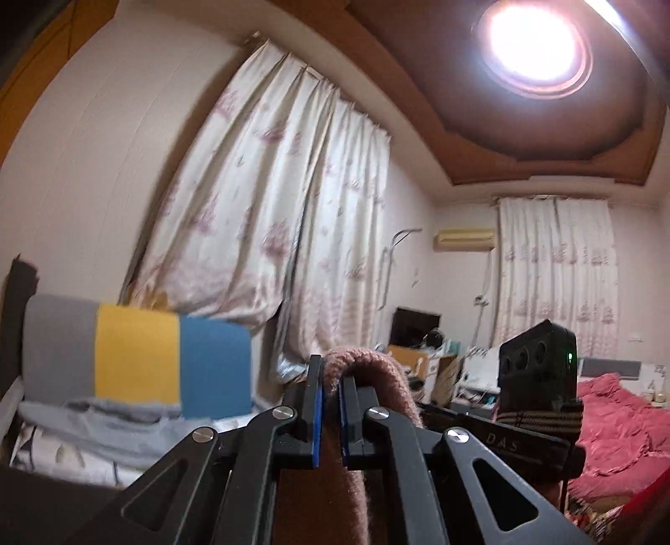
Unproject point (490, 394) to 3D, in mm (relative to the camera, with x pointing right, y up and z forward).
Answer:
(1713, -1073, 2195)

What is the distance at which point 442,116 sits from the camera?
1.86 metres

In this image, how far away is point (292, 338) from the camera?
5.076 feet

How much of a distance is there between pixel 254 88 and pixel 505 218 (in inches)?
122.62

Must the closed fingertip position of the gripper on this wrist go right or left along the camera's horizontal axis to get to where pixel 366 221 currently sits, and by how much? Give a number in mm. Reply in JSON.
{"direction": "right", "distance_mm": 287}

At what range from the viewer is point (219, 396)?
1.03 metres

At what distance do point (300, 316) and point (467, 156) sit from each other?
8.352 feet

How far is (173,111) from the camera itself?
94.9cm

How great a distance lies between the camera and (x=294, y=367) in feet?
5.11

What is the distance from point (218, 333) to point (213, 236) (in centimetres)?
47.1

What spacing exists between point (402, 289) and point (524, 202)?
2.09 meters

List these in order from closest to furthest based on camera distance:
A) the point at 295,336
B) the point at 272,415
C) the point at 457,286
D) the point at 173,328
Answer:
the point at 272,415 → the point at 173,328 → the point at 295,336 → the point at 457,286

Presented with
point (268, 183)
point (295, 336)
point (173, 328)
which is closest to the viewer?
point (173, 328)

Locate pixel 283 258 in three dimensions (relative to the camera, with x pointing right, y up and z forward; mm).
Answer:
(-265, 196, 1461)

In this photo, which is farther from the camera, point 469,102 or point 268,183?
point 469,102

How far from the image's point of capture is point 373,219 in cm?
201.1

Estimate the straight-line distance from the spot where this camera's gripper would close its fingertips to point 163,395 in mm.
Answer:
1052

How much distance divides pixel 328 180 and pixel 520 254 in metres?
2.52

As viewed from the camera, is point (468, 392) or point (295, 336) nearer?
point (295, 336)

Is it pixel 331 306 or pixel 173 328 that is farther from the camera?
pixel 331 306

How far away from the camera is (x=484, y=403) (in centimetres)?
219.1

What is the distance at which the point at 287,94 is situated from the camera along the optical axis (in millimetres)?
1365

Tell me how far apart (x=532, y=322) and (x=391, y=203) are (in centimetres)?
213.1

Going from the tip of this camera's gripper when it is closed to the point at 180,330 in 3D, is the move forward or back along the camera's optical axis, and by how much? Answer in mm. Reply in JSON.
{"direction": "forward", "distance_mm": 851}

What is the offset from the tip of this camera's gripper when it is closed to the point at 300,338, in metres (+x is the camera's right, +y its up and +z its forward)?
(-0.173, -0.244, 1.412)

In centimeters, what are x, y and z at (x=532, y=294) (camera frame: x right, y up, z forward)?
(239.3, -2.3, 235.2)

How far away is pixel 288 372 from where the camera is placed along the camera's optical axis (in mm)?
1520
